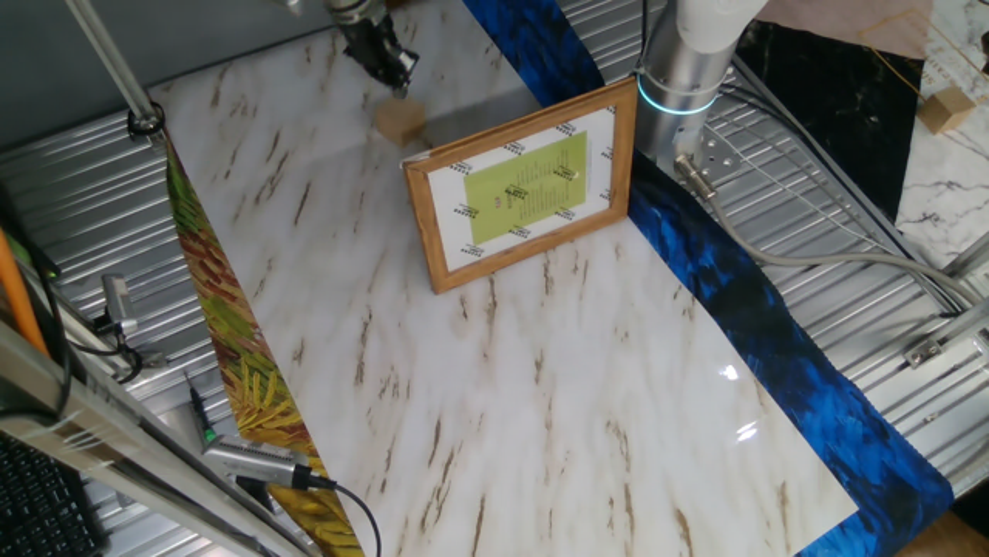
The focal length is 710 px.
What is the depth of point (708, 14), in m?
0.905
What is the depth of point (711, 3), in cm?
88.9
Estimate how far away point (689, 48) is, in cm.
96.6
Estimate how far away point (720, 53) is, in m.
0.975
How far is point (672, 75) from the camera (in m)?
1.016
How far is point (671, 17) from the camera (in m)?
0.954
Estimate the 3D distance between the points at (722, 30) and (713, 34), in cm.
1.3
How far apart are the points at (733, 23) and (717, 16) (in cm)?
2.9
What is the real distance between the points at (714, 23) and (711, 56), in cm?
6.3
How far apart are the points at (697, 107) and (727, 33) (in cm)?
14.9
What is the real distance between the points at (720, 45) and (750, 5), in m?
0.073
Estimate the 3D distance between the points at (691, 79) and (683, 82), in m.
0.012
